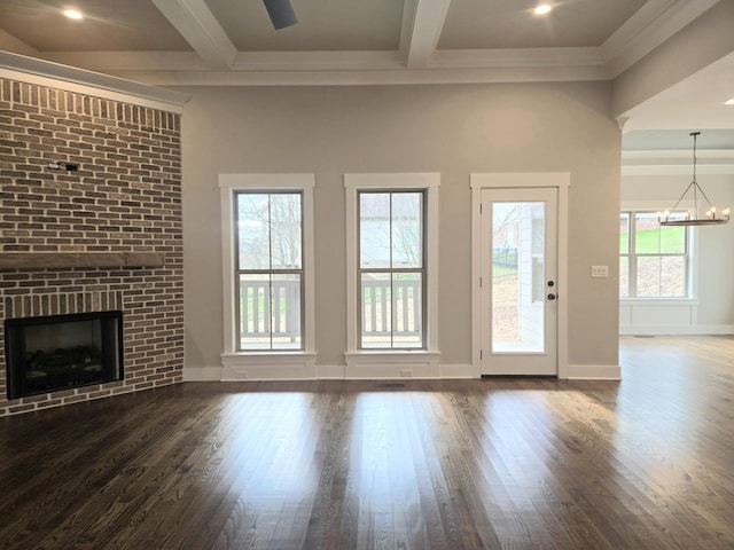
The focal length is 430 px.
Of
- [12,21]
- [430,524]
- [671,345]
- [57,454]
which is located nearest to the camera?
[430,524]

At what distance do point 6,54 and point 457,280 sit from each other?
14.5 ft

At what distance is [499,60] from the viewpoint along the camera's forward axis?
440 centimetres

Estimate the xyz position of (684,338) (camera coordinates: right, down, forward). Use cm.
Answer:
(523, 105, 717)

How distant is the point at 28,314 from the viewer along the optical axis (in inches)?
148

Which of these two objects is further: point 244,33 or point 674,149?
point 674,149

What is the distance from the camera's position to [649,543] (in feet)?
6.44

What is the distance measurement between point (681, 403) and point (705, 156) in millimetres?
5377

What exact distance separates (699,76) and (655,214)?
5.04 m

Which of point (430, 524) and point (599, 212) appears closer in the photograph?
point (430, 524)

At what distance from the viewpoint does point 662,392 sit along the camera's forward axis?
419cm

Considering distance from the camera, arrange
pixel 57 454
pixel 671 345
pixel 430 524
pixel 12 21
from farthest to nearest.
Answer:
1. pixel 671 345
2. pixel 12 21
3. pixel 57 454
4. pixel 430 524

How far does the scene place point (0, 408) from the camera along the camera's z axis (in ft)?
12.0

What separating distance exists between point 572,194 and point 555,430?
2.52 m

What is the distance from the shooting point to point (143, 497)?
92.7 inches

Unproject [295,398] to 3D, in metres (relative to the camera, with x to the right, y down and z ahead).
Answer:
(-0.67, 1.15, 4.05)

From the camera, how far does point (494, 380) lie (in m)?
4.57

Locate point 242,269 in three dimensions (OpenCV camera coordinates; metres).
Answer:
(-1.36, -0.06, 4.73)

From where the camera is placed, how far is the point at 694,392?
4.20m

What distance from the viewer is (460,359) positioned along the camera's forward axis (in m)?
4.68

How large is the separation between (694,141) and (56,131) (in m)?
8.23

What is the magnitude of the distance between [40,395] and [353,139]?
3.77 m

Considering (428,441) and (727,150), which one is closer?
(428,441)
